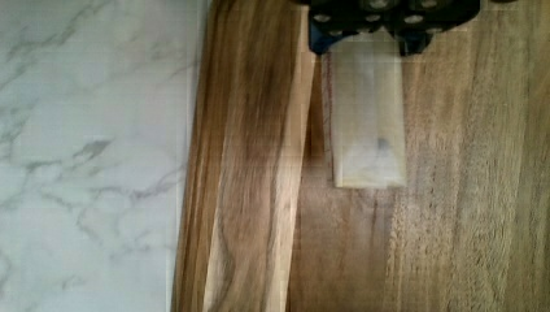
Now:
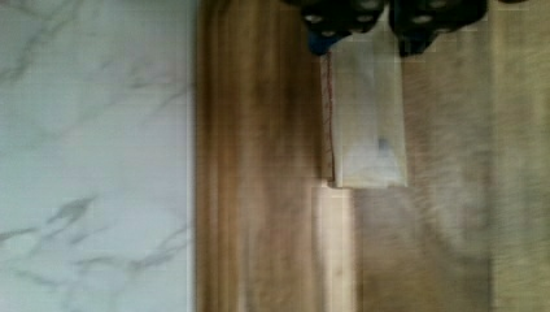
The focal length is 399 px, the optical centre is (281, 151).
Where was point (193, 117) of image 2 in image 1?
[196, 86]
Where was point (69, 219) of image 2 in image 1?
[89, 155]
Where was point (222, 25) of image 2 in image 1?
[226, 18]
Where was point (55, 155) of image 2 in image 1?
[85, 104]
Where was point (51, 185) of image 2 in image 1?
[79, 126]
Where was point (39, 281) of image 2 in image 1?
[59, 201]
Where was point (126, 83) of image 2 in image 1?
[148, 55]
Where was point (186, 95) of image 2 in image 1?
[192, 68]
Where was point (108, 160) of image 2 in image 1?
[126, 112]
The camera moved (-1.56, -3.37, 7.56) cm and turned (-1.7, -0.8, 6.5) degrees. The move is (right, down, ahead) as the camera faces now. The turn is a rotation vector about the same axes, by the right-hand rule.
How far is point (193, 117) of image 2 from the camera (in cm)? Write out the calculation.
In image 1: (196, 86)
Lens distortion: small
Corrected for the turn = (196, 86) rotated by (1.7, 0.8, -6.5) degrees = (194, 84)
Parallax in y = 84 - 117 = -33 px
Pixels from centre = 84 - 151 = -67 px
Depth = (focal length × move down - pixels from centre × move ahead) / parallax = (399 × (-3.37) - (-67) × 7.56) / (-33) = (-1344.63 - (-506.52)) / (-33) = -838.11 / (-33) = 25.4 cm
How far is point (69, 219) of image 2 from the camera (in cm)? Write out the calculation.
In image 1: (89, 155)
Lens distortion: small
Corrected for the turn = (89, 155) rotated by (1.7, 0.8, -6.5) degrees = (97, 164)
Parallax in y = 164 - 219 = -55 px
Pixels from centre = 164 - 151 = 13 px
Depth = (focal length × move down - pixels from centre × move ahead) / parallax = (399 × (-3.37) - 13 × 7.56) / (-55) = (-1344.63 - 98.28) / (-55) = -1442.91 / (-55) = 26.2 cm
